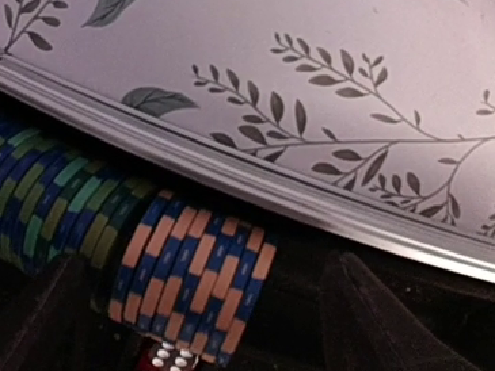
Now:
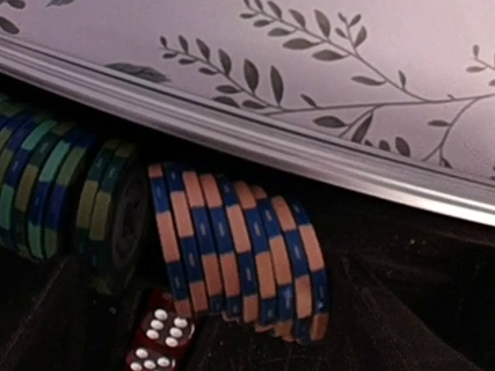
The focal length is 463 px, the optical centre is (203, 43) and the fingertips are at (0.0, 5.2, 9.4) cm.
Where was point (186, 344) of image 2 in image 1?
out of view
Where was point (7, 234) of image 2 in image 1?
[29, 261]
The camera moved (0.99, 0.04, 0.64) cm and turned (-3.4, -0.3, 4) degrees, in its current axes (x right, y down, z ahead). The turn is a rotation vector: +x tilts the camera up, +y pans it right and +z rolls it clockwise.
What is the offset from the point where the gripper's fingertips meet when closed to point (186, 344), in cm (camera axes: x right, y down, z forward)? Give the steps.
Same point in image 1: out of view, so can't triangulate
Depth by eye ≈ 11.4 cm
Right of the camera ≈ -0.5 cm
Down from the camera ≈ 8.7 cm
Offset = (right, down, depth) - fingertips = (-0.5, 8.7, 11.4) - (0.0, 5.2, 9.4) = (-0.5, 3.5, 2.0) cm
Is that point where the fingertips would close? no
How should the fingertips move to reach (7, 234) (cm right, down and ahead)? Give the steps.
Same point in image 1: (29, 261)
Lens distortion: too large to triangulate
Depth by eye ≈ 9.5 cm
Right of the camera ≈ -4.6 cm
Down from the camera ≈ 4.5 cm
Offset = (right, down, depth) - fingertips = (-4.6, 4.5, 9.5) - (0.0, 5.2, 9.4) = (-4.6, -0.7, 0.1) cm
Is that point where the fingertips would close? maybe
